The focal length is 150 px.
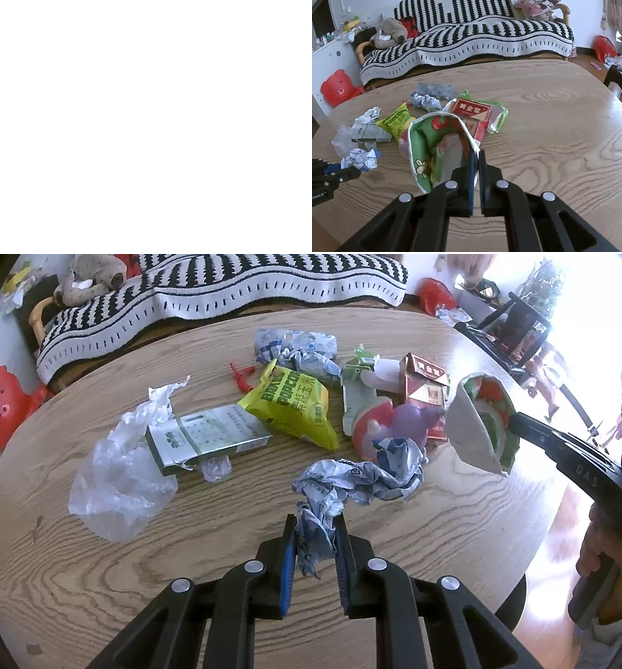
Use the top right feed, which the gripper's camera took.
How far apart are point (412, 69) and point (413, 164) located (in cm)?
95.5

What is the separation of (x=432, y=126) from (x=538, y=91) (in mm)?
268

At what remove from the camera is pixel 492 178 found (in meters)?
0.086

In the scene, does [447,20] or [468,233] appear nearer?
[468,233]

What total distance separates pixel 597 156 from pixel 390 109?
496 mm

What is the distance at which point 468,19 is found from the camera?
106.8 centimetres

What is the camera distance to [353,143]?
10.25 inches

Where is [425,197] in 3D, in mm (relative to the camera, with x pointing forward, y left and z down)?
(74, 24, 40)

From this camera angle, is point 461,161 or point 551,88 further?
point 551,88

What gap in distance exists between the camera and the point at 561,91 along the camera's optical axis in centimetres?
29.4

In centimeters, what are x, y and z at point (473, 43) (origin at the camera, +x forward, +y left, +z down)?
(79.5, -3.4, -49.6)

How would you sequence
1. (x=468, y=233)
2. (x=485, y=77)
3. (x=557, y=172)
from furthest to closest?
(x=485, y=77) → (x=557, y=172) → (x=468, y=233)

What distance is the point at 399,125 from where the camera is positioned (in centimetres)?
25.9

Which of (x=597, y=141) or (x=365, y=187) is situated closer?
(x=597, y=141)

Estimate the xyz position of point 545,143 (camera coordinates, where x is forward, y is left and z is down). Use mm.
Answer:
(216, -128, 30)

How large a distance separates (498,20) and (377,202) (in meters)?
1.392

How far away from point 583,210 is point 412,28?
5.011 ft

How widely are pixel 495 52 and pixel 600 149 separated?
0.812m

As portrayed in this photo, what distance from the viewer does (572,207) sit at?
13.7 centimetres

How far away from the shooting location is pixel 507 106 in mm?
294

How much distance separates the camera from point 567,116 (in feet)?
0.791

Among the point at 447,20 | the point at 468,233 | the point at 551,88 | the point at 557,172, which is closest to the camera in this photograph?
the point at 468,233

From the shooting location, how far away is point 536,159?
0.666 ft
